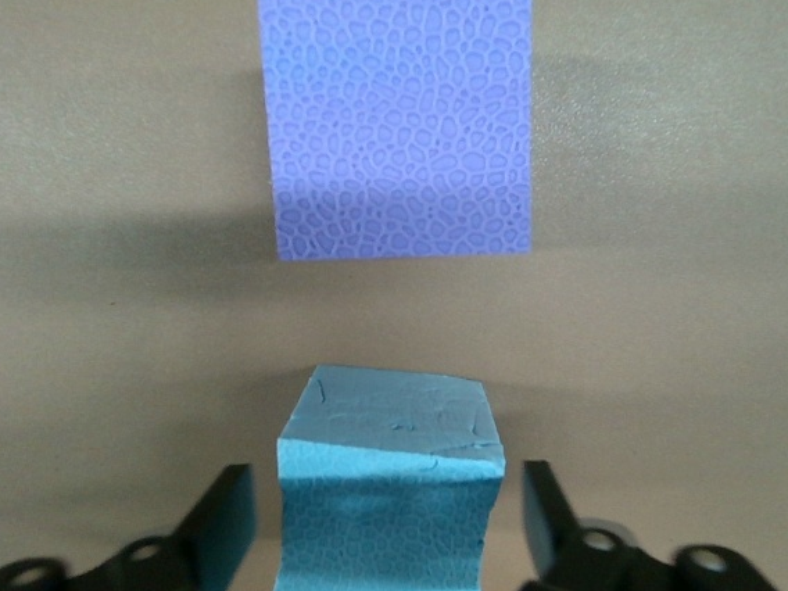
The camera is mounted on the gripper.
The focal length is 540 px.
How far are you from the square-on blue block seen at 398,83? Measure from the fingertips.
I'd put it at 4.6 in.
